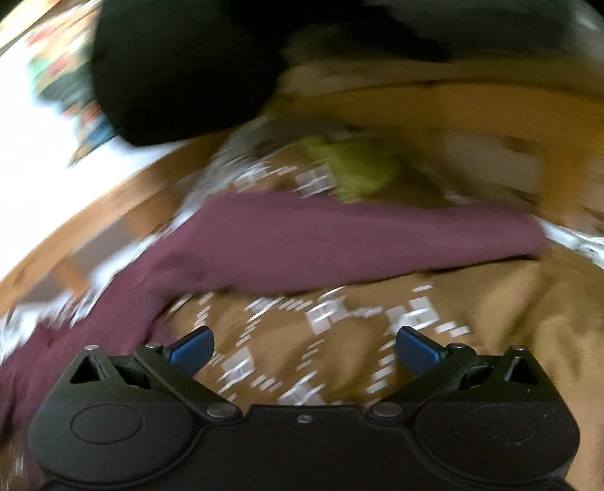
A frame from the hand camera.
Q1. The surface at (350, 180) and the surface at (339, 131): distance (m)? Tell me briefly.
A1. Estimated: 0.122 m.

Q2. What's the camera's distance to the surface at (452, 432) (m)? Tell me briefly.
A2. Close to 0.043 m.

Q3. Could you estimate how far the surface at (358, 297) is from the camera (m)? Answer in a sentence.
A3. It's roughly 0.202 m from the lens.

